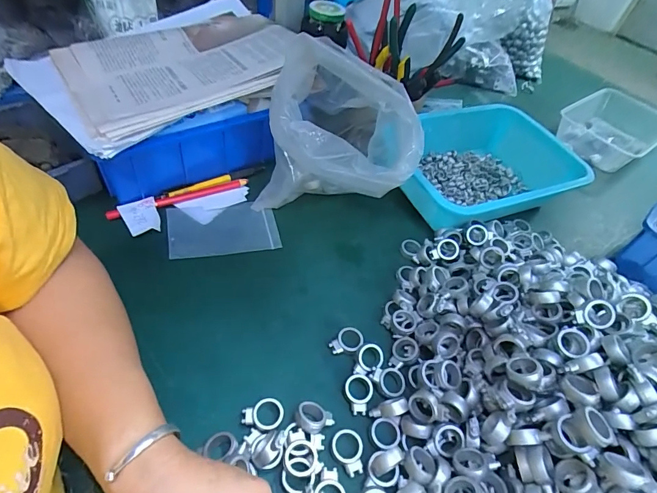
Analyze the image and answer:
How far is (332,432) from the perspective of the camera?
0.33 m

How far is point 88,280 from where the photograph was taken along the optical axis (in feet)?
0.96

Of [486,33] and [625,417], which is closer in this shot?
[625,417]

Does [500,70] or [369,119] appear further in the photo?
[500,70]

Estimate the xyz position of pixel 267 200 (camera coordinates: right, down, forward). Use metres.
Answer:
(-0.081, -0.061, 0.507)

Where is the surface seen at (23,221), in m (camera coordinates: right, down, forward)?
(-0.189, -0.015, 0.236)

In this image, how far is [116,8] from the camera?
81.98 inches

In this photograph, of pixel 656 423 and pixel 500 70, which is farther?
pixel 500 70

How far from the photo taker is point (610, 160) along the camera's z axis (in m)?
0.66

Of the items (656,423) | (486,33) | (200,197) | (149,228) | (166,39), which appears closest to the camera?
(656,423)

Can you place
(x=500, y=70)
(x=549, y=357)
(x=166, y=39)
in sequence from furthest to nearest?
(x=500, y=70), (x=166, y=39), (x=549, y=357)

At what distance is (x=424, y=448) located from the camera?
31.6 cm

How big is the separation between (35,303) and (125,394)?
0.305 feet

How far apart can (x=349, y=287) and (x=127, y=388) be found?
0.25 metres

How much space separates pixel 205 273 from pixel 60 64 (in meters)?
0.35

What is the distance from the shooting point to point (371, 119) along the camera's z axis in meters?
0.53

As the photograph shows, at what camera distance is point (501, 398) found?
11.87 inches

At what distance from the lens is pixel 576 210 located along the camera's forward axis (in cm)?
58.1

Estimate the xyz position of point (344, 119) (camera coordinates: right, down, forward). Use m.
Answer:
(0.022, -0.170, 0.509)

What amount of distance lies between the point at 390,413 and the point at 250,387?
0.13 metres

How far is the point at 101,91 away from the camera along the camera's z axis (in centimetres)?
46.6

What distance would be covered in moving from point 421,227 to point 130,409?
0.38 meters

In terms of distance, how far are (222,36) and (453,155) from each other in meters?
0.40
